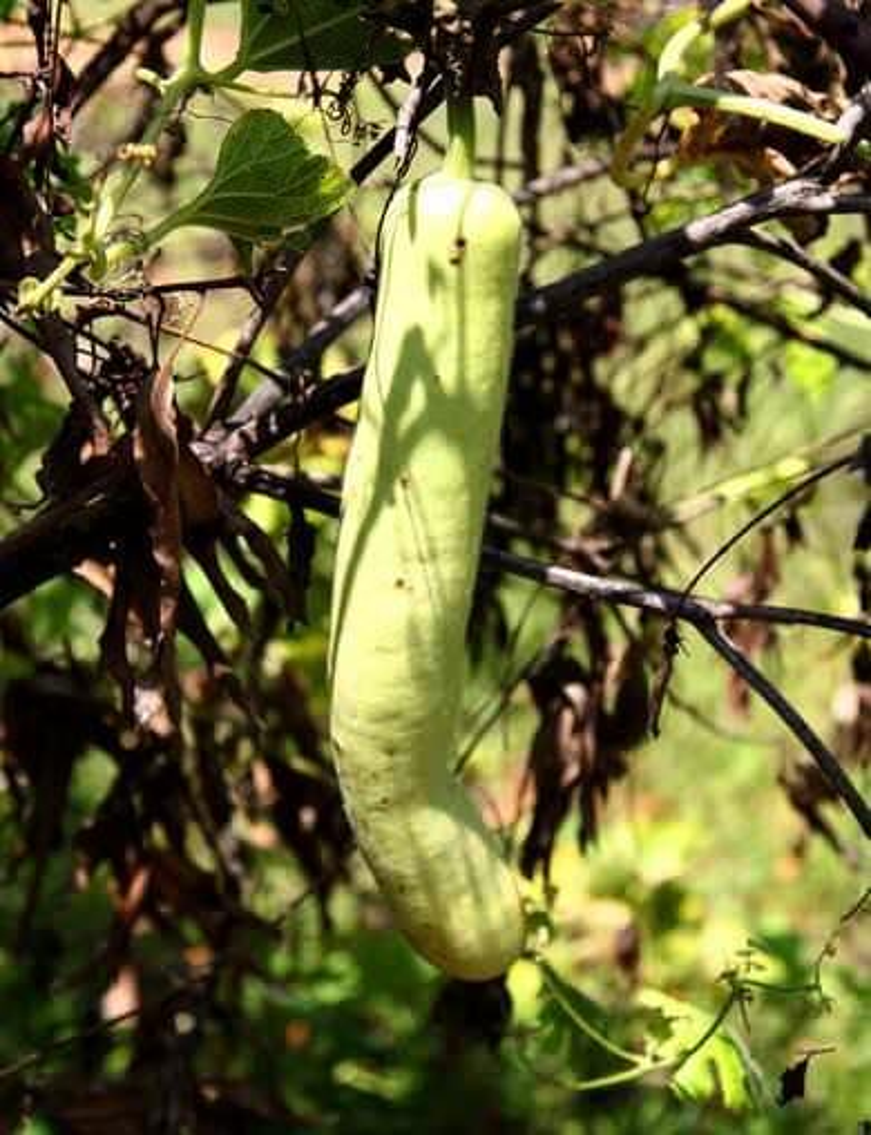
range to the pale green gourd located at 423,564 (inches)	61.8
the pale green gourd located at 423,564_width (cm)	6.2
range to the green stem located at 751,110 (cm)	171.7
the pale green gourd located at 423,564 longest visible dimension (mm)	377
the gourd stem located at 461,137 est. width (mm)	12
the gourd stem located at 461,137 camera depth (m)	1.573
